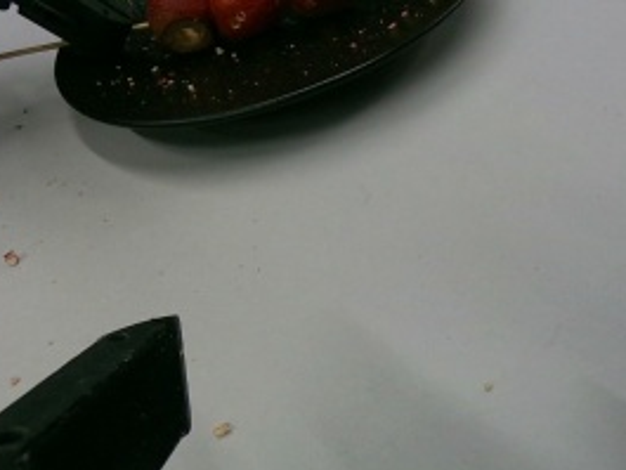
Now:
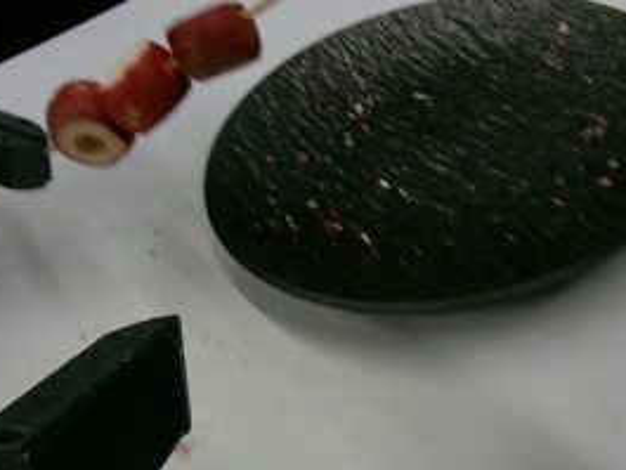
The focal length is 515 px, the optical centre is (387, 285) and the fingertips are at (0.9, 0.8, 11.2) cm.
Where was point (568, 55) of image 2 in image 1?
out of view
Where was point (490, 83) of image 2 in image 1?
out of view
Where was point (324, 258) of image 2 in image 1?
[151, 102]
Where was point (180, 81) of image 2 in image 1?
out of view
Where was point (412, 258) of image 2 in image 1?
[226, 96]
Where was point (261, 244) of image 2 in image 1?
[98, 94]
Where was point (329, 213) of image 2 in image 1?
[166, 74]
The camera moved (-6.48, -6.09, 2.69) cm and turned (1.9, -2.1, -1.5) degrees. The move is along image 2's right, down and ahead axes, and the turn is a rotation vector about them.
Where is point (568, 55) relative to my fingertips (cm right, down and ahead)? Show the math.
Same point in image 1: out of view, so can't triangulate
Estimated depth ≈ 23.5 cm
Right of the camera = (x - centre x) × depth / focal length = (568 - 387) × 23.5 / 515 = 8.3 cm
Down from the camera = (y - centre y) × depth / focal length = (55 - 285) × 23.5 / 515 = -10.5 cm
From the fingertips = (right, down, depth) - fingertips = (8.3, -10.5, 23.5) - (0.9, 0.8, 11.2) = (7.4, -11.3, 12.3) cm
If I closed now, would that point be between the fingertips? no
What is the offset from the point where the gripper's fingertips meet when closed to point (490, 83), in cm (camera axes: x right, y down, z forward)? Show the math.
Same point in image 1: out of view, so can't triangulate
Estimated depth ≈ 24.3 cm
Right of the camera = (x - centre x) × depth / focal length = (490 - 387) × 24.3 / 515 = 4.9 cm
Down from the camera = (y - centre y) × depth / focal length = (83 - 285) × 24.3 / 515 = -9.5 cm
From the fingertips = (right, down, depth) - fingertips = (4.9, -9.5, 24.3) - (0.9, 0.8, 11.2) = (4.0, -10.3, 13.1) cm
If I closed now, would that point be between the fingertips? no
